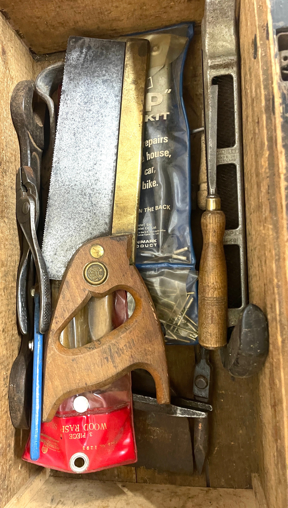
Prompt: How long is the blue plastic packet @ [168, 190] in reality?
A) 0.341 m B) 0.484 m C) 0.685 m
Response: A) 0.341 m

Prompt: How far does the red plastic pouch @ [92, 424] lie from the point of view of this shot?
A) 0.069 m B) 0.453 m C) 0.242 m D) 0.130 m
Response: B) 0.453 m

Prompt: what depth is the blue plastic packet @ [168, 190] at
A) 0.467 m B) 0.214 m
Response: A) 0.467 m

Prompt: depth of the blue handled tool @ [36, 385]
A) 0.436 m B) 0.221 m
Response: A) 0.436 m

